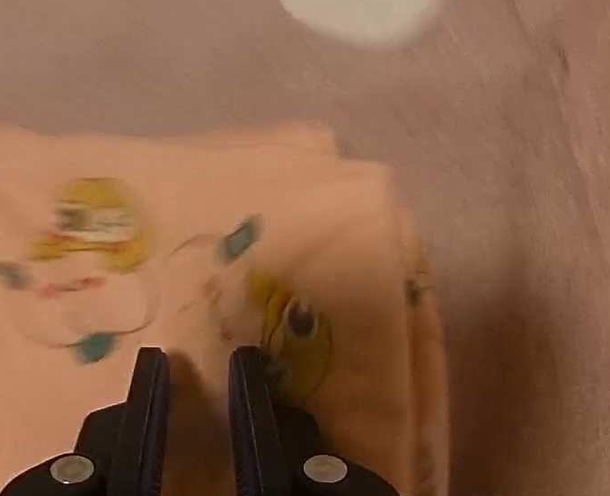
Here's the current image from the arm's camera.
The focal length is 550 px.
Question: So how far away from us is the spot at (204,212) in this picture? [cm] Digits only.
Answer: 11.6

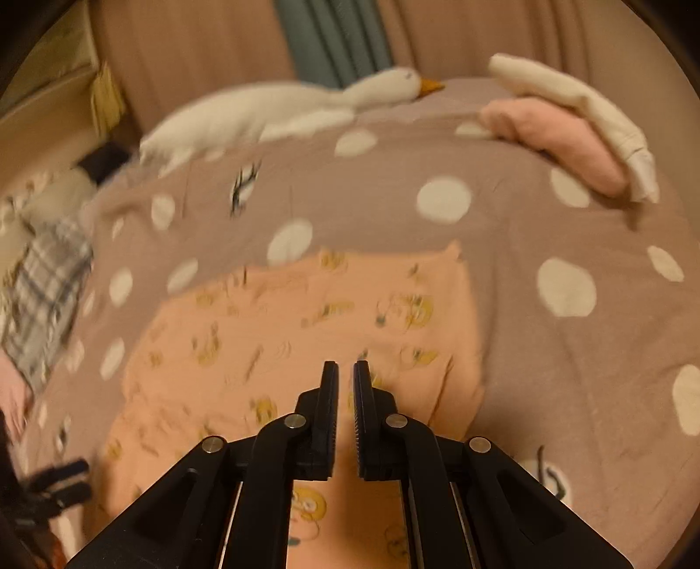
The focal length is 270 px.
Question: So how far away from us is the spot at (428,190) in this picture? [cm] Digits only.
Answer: 31.1

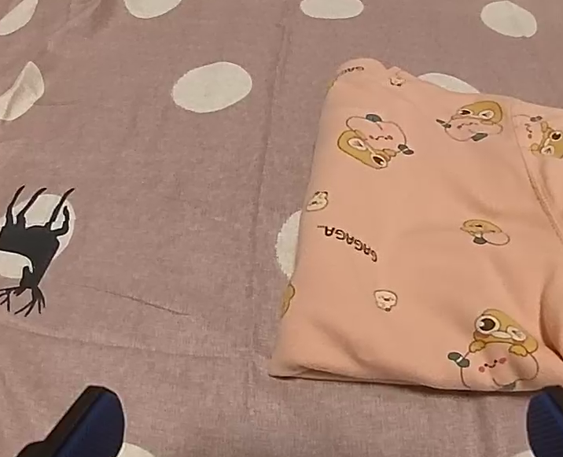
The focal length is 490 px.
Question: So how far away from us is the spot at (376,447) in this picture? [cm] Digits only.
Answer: 20.7

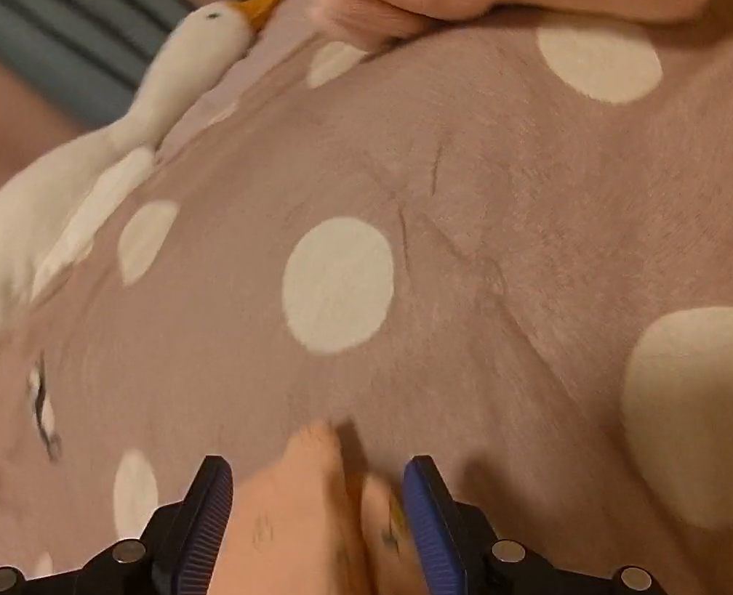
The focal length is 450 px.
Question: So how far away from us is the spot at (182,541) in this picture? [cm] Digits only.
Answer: 7.4

